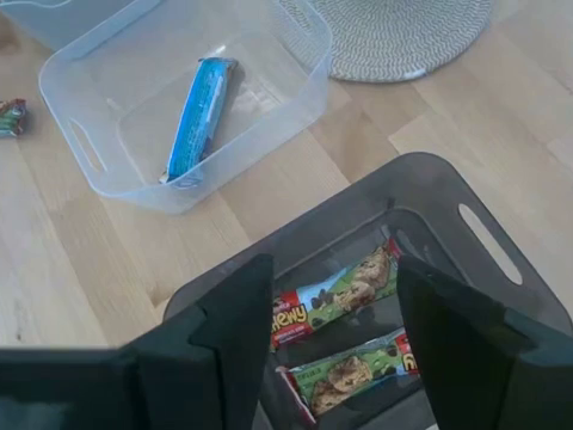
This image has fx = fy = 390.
Distance from the claw tips to the dark bin near (364,293) is estimated at 6.7 in.
